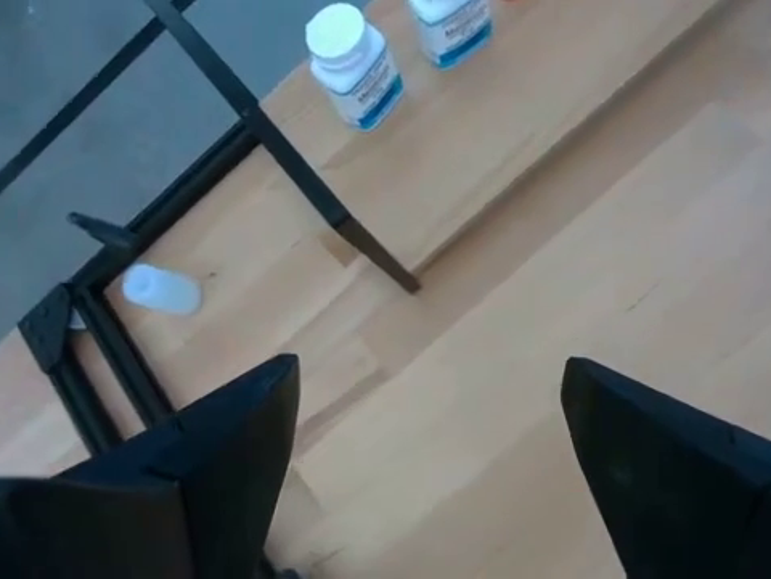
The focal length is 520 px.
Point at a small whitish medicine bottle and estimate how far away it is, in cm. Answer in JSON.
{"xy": [354, 69], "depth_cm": 33.6}
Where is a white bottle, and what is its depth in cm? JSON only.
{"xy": [442, 34], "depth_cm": 35.7}
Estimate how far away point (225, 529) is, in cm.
6.9
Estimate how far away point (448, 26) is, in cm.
35.0
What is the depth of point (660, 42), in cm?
35.5
